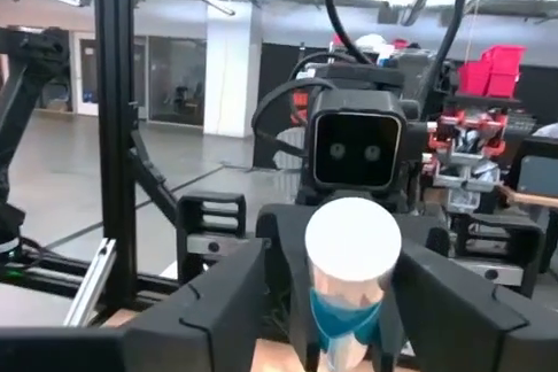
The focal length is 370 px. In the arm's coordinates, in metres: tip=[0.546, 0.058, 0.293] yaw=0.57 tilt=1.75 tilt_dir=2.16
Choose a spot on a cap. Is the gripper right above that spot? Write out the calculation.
Cap: pixel (353, 245)
Where the gripper would land: (316, 333)
Offset right in the image ~ 0.003 m
Offset up in the image ~ -0.023 m, after correcting for the viewing angle (in raw pixels, the point is above the landing spot)
Image right, in the arm's axes = (cos(yaw), sin(yaw)) = (cos(0.57), sin(0.57)) = (0.842, 0.540)
Image up, in the arm's axes = (-sin(yaw), cos(yaw)) = (-0.540, 0.842)
Move = offset right * image right + offset up * image up = 0.003 * (0.842, 0.540) + (-0.023) * (-0.540, 0.842) = (0.015, -0.018) m
Goal = tip + move = (0.546, 0.058) + (0.015, -0.018) = (0.561, 0.040) m
Distance to move = sqrt(0.015**2 + (-0.018)**2) = 0.023 m
Lined up (within 0.02 m)? 0.023 >= 0.02, so no
